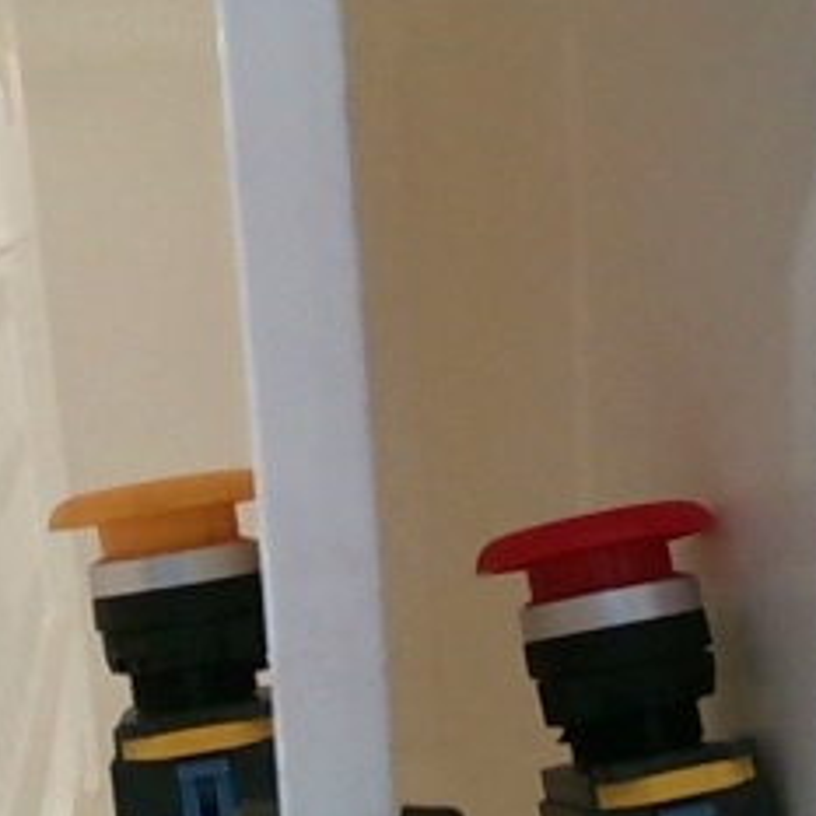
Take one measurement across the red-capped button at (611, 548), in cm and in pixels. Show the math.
Physical span ≈ 3.4 cm
Opposite edges: (489, 573), (705, 530)
Span in pixels = √((705 − 489)² + (573 − 530)²) = 220 px
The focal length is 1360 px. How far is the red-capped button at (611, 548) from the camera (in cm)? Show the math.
Distance = focal length × physical span / span in pixels = 1360 × 3.4 / 220 = 21.0 cm
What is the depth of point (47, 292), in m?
0.47
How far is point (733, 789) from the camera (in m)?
0.20
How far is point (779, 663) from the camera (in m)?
0.18
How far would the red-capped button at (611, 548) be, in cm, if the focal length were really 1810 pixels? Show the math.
Distance = focal length × physical span / span in pixels = 1810 × 3.4 / 220 = 28.0 cm
